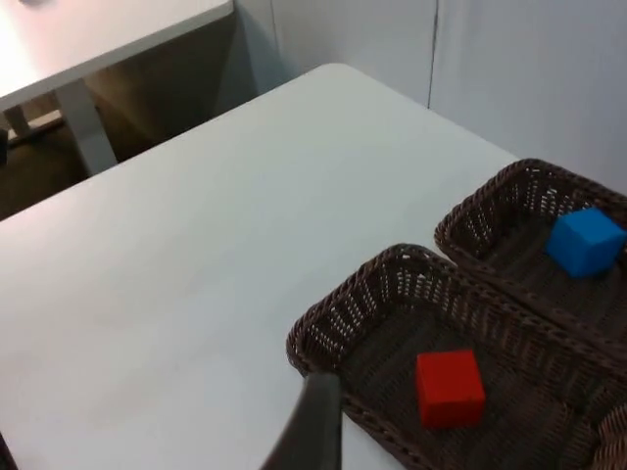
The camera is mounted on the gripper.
Query: The red cube near <450, 389> is how far from the blue cube near <587, 242>?
Result: Approximately 22.5 cm.
Query: Pixel <415, 117> is how far from pixel <499, 79>?
Result: Approximately 15.8 cm.
Query: Pixel <211, 238> is how far from pixel <436, 367>?
Result: Approximately 35.1 cm.
Query: Pixel <539, 393> is how far from pixel <569, 333>?
Result: Approximately 6.4 cm.
